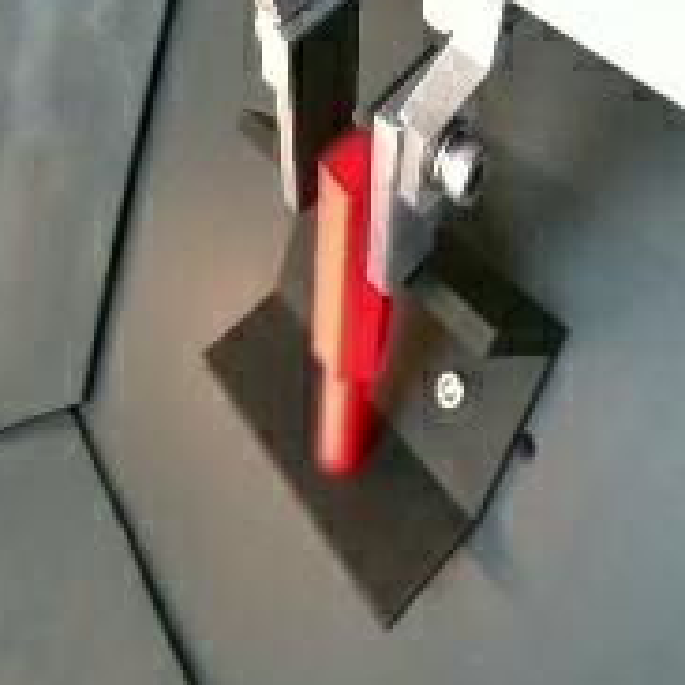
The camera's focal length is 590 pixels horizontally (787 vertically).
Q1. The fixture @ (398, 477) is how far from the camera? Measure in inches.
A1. 8.3 inches.

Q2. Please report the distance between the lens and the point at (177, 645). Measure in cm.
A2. 33.7 centimetres.

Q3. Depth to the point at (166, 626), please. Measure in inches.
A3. 13.4 inches.

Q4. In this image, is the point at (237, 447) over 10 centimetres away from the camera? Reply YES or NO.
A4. YES.

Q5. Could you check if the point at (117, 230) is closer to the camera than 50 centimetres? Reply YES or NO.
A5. YES.

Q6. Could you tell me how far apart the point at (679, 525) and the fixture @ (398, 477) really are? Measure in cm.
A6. 8.7 centimetres.

